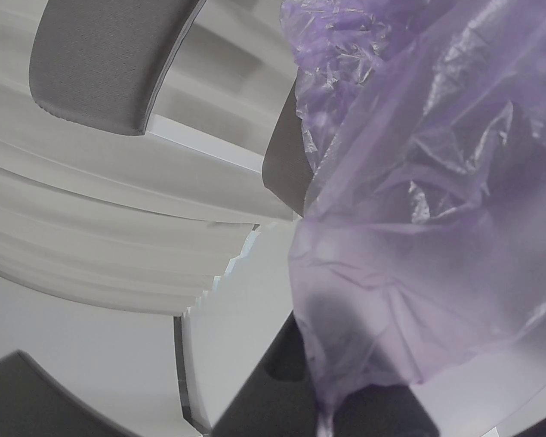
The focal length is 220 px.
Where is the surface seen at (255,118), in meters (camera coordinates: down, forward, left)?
(-0.261, 0.557, 0.053)

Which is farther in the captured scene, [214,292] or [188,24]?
[214,292]

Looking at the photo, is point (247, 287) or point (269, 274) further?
point (247, 287)

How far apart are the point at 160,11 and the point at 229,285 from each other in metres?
1.344

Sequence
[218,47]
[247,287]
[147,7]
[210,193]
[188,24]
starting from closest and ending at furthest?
1. [147,7]
2. [188,24]
3. [218,47]
4. [210,193]
5. [247,287]

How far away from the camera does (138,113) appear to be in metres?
0.224

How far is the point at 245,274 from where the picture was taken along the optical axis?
4.042 ft

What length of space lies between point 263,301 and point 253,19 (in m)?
1.032

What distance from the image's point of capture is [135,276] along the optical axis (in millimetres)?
1374

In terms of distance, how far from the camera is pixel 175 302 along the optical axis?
5.846 ft

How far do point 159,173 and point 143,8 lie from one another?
546mm

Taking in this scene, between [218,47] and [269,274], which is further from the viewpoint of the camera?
[269,274]

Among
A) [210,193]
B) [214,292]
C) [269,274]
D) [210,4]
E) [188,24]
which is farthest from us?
[214,292]

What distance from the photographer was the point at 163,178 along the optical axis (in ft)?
2.236

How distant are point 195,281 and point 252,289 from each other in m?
0.577

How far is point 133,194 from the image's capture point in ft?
2.516

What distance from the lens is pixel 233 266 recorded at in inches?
53.99

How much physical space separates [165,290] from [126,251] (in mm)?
520

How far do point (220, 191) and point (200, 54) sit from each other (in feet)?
1.487

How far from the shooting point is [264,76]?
47.8 cm

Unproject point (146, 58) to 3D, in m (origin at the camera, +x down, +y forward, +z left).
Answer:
(-0.171, 0.201, 0.154)

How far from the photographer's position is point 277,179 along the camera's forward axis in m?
0.274

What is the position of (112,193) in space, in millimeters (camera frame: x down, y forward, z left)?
(-68, 749, 597)
